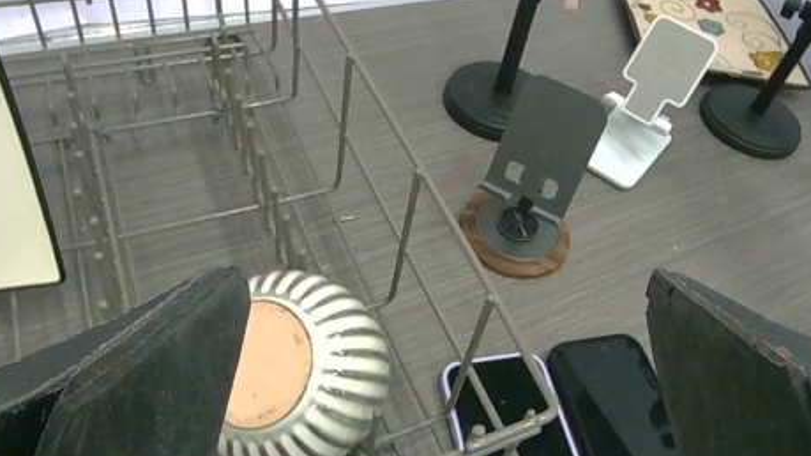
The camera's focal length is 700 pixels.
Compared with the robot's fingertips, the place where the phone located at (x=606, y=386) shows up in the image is lower.
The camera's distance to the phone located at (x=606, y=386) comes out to 48.4 cm.
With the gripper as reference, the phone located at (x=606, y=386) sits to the right.
